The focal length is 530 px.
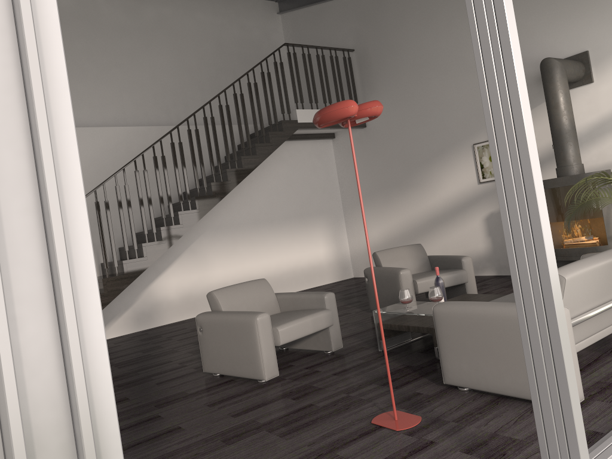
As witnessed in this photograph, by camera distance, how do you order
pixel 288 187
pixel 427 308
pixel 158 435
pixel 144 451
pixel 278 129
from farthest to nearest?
pixel 288 187, pixel 278 129, pixel 427 308, pixel 158 435, pixel 144 451

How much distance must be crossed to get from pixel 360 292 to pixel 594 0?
4.86m

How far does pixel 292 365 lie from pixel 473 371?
1.78 meters

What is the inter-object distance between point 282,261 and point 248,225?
0.90m

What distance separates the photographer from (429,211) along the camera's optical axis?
8.48m

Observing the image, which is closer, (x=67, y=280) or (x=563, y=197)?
(x=67, y=280)

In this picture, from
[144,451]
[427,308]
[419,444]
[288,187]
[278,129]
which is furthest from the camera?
[288,187]

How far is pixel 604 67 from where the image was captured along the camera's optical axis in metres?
6.17

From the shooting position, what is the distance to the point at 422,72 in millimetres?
8294

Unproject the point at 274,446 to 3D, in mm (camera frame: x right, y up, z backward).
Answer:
(-174, -1291, -2877)

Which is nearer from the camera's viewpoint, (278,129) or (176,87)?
(278,129)

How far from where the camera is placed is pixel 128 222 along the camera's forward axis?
25.4ft

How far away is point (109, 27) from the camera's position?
8.91m

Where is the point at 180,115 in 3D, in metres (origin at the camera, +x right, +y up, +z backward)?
(-2.25, 1.67, -9.49)

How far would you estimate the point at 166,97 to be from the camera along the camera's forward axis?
9.38m

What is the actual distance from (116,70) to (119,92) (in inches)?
14.9

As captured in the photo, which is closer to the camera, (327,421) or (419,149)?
(327,421)

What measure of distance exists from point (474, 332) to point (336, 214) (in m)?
7.00

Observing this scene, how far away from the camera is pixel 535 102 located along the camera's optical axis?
6.88m

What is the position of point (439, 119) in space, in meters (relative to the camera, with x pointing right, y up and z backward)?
(2.05, 1.37, -8.13)

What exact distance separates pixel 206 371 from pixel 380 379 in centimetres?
161

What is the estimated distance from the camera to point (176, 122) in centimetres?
944

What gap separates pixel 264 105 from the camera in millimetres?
10588
